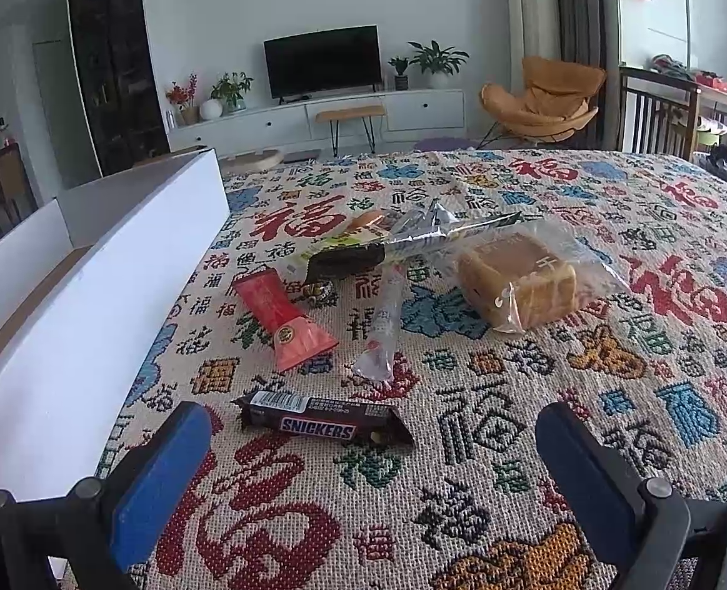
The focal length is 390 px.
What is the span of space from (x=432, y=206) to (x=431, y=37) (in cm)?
283.3

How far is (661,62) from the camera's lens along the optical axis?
5.287 ft

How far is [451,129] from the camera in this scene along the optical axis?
2667 millimetres

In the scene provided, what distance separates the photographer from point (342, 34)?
240.4 cm

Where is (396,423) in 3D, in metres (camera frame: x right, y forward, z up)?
(0.017, 0.193, -0.067)

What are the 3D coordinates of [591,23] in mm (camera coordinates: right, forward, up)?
(1513, 1753, 1824)

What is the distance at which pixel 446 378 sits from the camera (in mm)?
240

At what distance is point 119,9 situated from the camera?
1.968 meters

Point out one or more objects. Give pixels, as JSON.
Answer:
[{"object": "silver foil wrapper", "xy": [428, 230]}]

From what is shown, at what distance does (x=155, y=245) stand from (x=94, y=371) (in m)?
0.140

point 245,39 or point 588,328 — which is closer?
point 588,328

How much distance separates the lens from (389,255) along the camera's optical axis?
0.298 meters

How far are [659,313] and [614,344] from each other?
0.232 ft

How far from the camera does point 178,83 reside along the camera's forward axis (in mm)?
2529

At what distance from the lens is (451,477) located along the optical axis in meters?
0.182

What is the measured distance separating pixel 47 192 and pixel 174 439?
14.851ft

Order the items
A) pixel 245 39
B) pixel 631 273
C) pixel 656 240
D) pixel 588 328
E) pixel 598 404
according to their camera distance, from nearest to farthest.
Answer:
pixel 598 404
pixel 588 328
pixel 631 273
pixel 656 240
pixel 245 39

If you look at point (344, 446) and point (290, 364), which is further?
point (290, 364)
